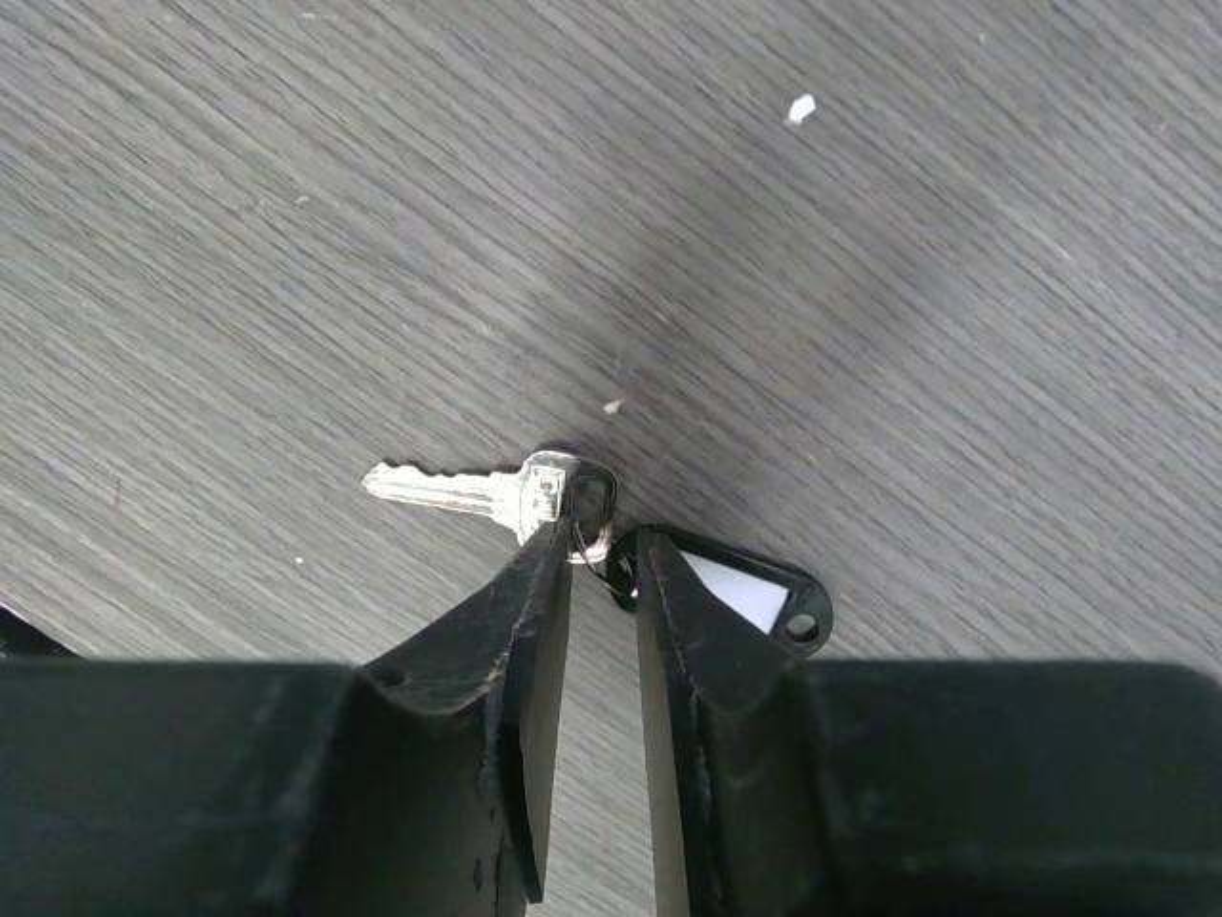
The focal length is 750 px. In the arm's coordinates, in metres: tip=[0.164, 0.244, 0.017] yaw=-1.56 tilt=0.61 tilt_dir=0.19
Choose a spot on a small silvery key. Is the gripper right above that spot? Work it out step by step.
Small silvery key: at (524, 497)
Spot straight below the gripper: (602, 541)
Gap right in the picture ≈ -0.016 m
Gap up in the picture ≈ 0.009 m
Picture right, in the arm's axes = (cos(yaw), sin(yaw)) = (cos(-1.56), sin(-1.56)) = (0.011, -1.000)
Picture up, in the arm's axes = (-sin(yaw), cos(yaw)) = (1.000, 0.011)
Move = gap right × picture right + gap up × picture up = -0.016 × (0.011, -1.000) + 0.009 × (1.000, 0.011) = (0.009, 0.016) m
New position = tip + move = (0.164, 0.244) + (0.009, 0.016) = (0.173, 0.260) m
Length of the move = √(0.009² + 0.016²) = 0.018 m
Lined up (within 0.02 m)? 0.018 < 0.02, so yes
